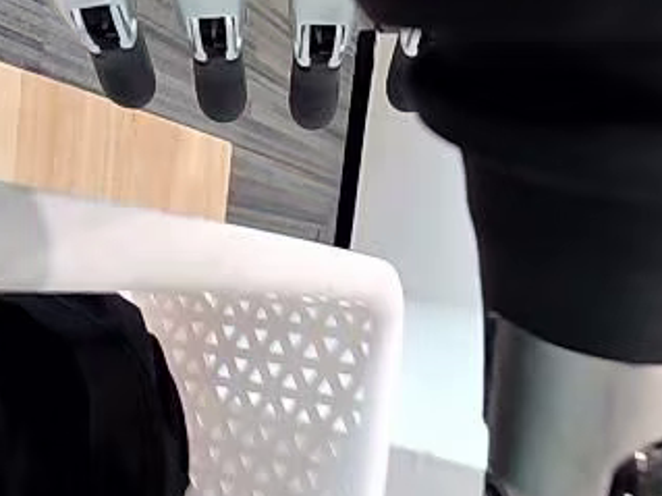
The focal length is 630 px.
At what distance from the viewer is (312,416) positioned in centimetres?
23.3

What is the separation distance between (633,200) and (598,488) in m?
0.029

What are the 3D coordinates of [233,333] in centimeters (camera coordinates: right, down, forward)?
(-3.8, 3.3, 24.0)

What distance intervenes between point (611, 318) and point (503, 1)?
0.086 feet

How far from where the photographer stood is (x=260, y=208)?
117.3 cm

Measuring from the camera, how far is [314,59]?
0.503 ft

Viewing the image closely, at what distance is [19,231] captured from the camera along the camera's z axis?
102 mm

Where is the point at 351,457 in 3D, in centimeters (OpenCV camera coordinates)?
(0.7, 7.7, 22.8)

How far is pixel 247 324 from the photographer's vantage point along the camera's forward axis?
0.240 m

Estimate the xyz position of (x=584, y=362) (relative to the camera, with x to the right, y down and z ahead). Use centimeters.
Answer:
(2.1, 1.0, 5.5)

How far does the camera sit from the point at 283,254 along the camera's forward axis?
0.657ft

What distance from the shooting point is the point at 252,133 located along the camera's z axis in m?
1.115

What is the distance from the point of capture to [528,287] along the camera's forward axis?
0.055 m

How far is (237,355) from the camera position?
0.239 m

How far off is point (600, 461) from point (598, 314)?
1.5 centimetres
